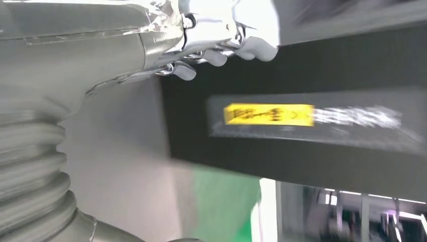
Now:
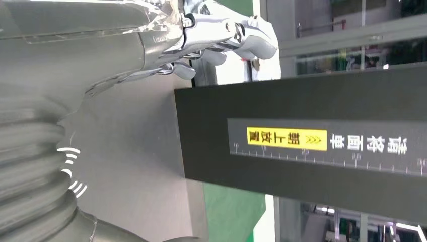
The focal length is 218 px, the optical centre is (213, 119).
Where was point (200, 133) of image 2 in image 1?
[182, 114]
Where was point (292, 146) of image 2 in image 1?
[276, 123]
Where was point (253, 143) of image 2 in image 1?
[235, 122]
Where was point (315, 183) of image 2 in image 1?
[300, 162]
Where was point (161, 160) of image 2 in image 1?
[141, 144]
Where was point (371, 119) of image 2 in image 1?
[359, 88]
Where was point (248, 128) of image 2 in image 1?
[230, 107]
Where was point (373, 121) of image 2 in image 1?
[362, 90]
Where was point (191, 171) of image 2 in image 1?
[175, 155]
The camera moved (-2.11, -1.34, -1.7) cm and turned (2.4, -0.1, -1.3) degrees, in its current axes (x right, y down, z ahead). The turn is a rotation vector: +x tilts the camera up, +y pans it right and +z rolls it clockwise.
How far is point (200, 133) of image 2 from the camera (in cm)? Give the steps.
Same point in image 1: (182, 114)
Lens distortion: small
Corrected for the turn = (182, 114) rotated by (-2.4, 0.1, 1.3) degrees = (182, 122)
Parallax in x = 182 − 200 = -18 px
Pixels from centre = 182 − 213 = -31 px
Depth = (focal length × move right − pixels from centre × move ahead) / parallax = (218 × (-2.11) − (-31) × (-1.7)) / (-18) = (-459.98 − 52.7) / (-18) = -512.68 / (-18) = 28.5 cm
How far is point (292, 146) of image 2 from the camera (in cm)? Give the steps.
Same point in image 1: (276, 123)
Lens distortion: small
Corrected for the turn = (276, 123) rotated by (-2.4, 0.1, 1.3) degrees = (276, 134)
Parallax in x = 276 − 292 = -16 px
Pixels from centre = 276 − 213 = 63 px
Depth = (focal length × move right − pixels from centre × move ahead) / parallax = (218 × (-2.11) − 63 × (-1.7)) / (-16) = (-459.98 − (-107.1)) / (-16) = -352.88 / (-16) = 22.1 cm
